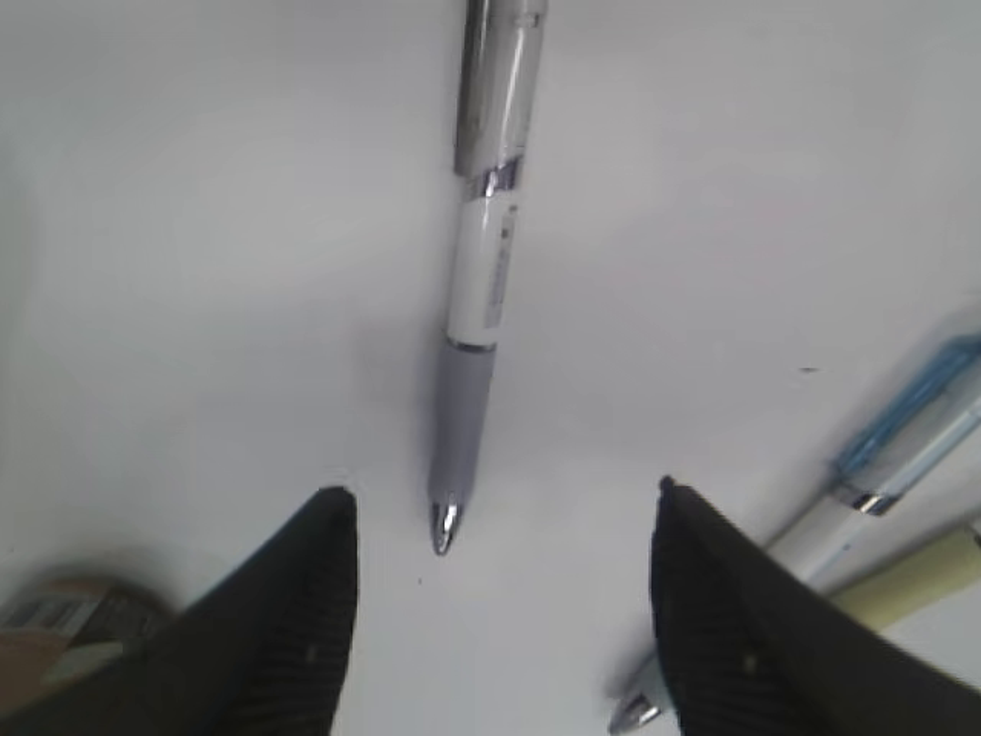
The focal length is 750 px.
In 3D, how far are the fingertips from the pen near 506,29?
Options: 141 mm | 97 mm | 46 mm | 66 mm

97 mm

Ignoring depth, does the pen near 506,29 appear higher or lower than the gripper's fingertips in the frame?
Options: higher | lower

higher

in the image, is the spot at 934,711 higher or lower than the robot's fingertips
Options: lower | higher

lower

